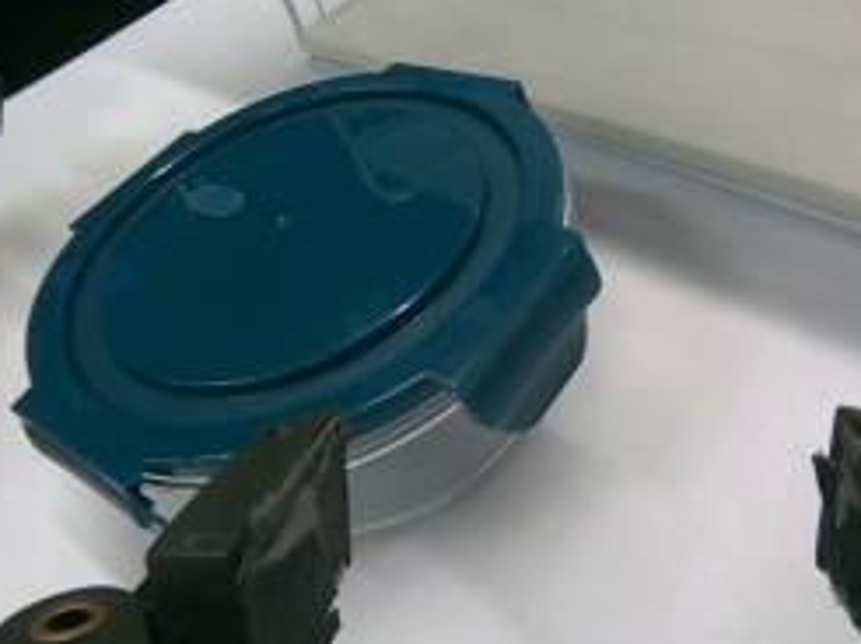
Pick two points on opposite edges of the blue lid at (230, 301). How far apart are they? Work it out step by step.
Real size ≈ 14.0 cm
Edge pixels: (30, 349), (561, 222)
Apparent size = √((561 − 30)² + (349 − 222)²) = 546 px
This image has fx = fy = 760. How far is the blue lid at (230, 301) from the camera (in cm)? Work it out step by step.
Depth = focal length × real size ÷ apparent size = 760 × 14.0 ÷ 546 = 19.5 cm
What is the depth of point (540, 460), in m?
0.224
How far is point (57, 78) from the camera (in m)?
0.449
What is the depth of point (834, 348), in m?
0.222
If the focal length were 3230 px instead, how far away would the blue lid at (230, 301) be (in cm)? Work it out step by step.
Depth = focal length × real size ÷ apparent size = 3230 × 14.0 ÷ 546 = 82.8 cm
